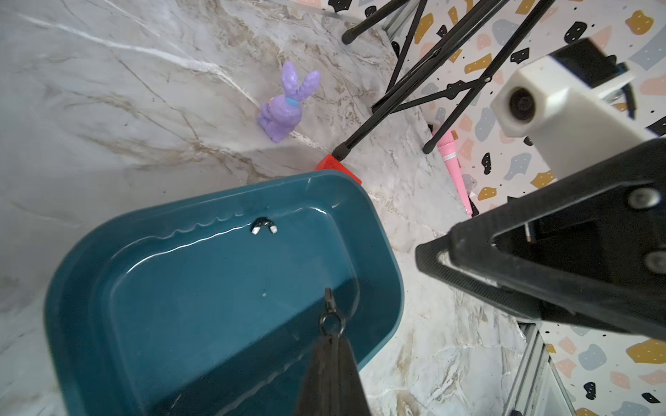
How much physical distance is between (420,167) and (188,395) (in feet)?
1.431

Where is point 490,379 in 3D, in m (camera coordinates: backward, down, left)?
(-0.383, 0.264, -0.259)

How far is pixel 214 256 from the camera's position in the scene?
210 millimetres

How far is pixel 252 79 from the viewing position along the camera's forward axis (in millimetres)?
297

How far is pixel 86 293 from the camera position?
0.147 meters

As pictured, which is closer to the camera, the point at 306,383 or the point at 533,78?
the point at 306,383

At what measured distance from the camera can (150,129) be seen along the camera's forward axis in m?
0.218

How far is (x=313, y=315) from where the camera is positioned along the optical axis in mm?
246

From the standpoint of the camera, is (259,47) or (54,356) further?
(259,47)

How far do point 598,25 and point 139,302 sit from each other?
2.216ft

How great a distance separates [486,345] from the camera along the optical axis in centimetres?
40.2

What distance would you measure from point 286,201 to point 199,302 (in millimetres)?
110

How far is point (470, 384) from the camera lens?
13.90 inches

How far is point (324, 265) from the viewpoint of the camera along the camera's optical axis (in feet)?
0.885

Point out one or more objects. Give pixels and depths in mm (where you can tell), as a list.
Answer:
- captured wing nut [331, 319]
- storage box [202, 310]: 194 mm

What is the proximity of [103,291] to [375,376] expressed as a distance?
26.5 cm

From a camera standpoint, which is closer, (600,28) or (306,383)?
(306,383)

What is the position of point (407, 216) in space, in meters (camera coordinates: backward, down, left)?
(-0.384, 0.013, -0.121)
